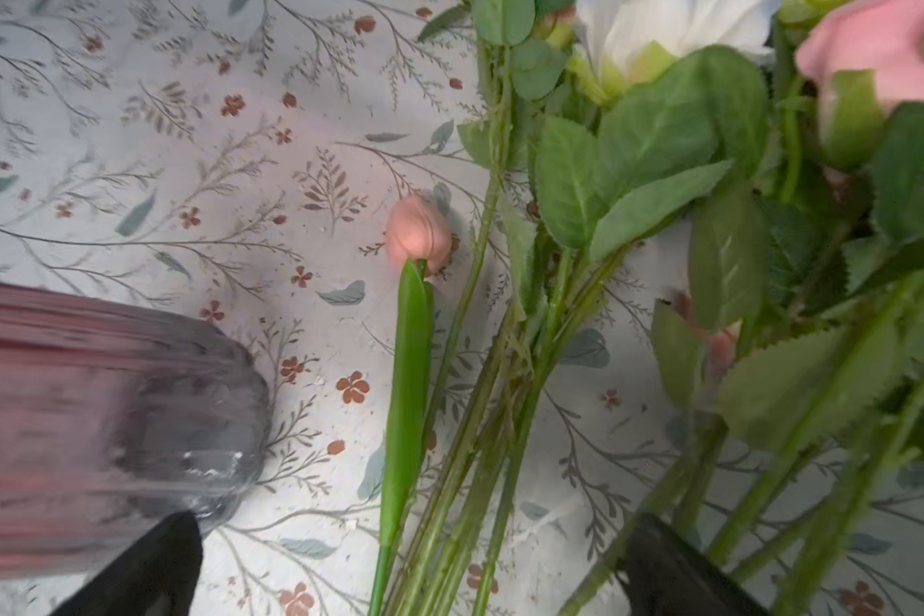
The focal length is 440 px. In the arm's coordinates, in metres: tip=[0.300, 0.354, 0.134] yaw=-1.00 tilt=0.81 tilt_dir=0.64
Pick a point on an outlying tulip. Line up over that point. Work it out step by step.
Outlying tulip: at (416, 234)
Going straight down, the gripper lands at: (427, 492)
Offset right in the picture ≈ -0.003 m
Offset up in the picture ≈ 0.116 m
Picture right, in the arm's axes = (cos(yaw), sin(yaw)) = (cos(-1.00), sin(-1.00)) = (0.540, -0.841)
Picture up, in the arm's axes = (-sin(yaw), cos(yaw)) = (0.841, 0.540)
Move = offset right · picture right + offset up · picture up = -0.003 · (0.540, -0.841) + 0.116 · (0.841, 0.540) = (0.096, 0.065) m
New position = tip + move = (0.300, 0.354) + (0.096, 0.065) = (0.396, 0.419) m
Length of the move = √(0.096² + 0.065²) = 0.116 m
Lined up to begin with (within 0.02 m)? 0.116 ≥ 0.02, so no
